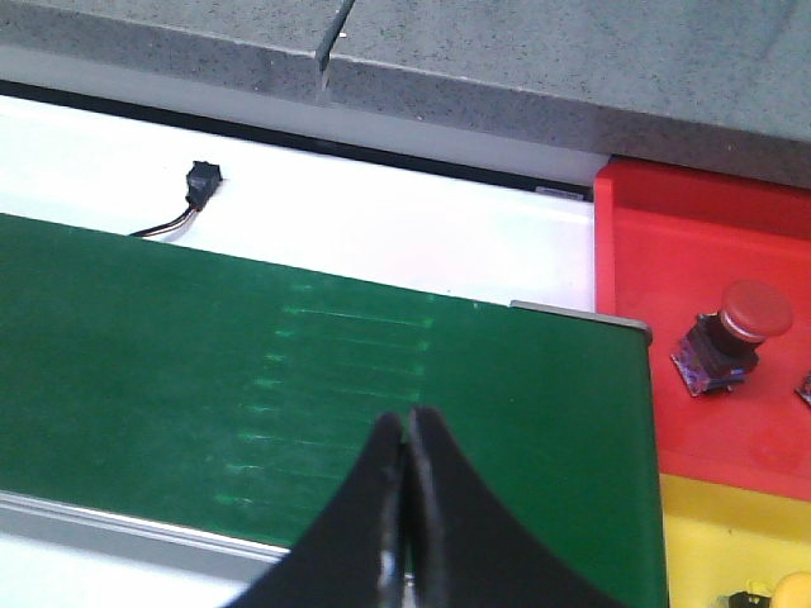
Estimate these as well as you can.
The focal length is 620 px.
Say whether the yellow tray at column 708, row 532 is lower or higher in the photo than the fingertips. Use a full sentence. In the photo, the yellow tray at column 708, row 532 appears lower than the fingertips.
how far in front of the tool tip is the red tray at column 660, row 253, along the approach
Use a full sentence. The gripper's remaining advance to be level with the red tray at column 660, row 253 is 34.9 centimetres.
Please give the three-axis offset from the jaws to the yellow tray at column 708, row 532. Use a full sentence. Relative to the gripper's fingertips, the yellow tray at column 708, row 532 is positioned 16.6 centimetres right, 17.4 centimetres down and 17.4 centimetres forward.
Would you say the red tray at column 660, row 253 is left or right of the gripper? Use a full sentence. The lateral correction needed for the red tray at column 660, row 253 is to the right.
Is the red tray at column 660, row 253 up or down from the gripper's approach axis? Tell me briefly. You'd move down.
